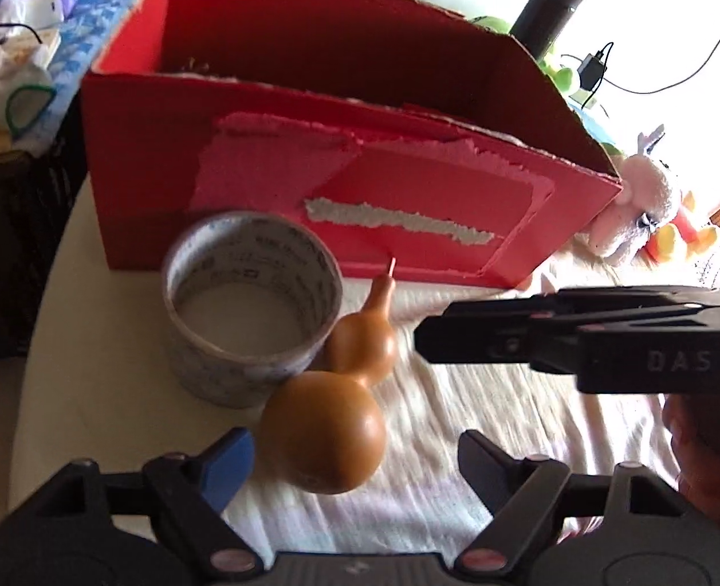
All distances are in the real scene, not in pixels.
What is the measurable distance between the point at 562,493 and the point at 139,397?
0.640 ft

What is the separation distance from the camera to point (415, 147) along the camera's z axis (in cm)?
18.4

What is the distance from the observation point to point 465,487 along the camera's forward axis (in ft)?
0.738

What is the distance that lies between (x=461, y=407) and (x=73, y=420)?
0.225 meters

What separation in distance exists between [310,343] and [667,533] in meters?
0.148

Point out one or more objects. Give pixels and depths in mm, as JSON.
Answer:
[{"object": "black cylinder", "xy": [549, 8], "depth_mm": 416}, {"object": "brown gourd", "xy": [325, 438], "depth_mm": 161}, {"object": "red cardboard box", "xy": [348, 192], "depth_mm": 206}, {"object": "plush toy", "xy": [634, 203], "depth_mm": 348}]

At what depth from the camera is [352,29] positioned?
0.302 metres

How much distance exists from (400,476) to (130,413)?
0.148 meters

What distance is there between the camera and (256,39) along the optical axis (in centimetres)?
29.5

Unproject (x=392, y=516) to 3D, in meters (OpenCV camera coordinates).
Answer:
(0.017, 0.117, 0.203)

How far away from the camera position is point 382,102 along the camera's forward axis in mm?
373

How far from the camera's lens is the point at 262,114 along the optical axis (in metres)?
0.152

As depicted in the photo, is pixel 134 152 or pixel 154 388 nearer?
pixel 134 152

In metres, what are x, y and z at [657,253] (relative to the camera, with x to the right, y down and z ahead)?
(0.375, -0.059, 0.444)

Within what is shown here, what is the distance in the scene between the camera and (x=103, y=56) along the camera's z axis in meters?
0.135

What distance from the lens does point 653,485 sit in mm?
74

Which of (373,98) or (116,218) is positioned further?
(373,98)

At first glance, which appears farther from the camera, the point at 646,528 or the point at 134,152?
the point at 134,152
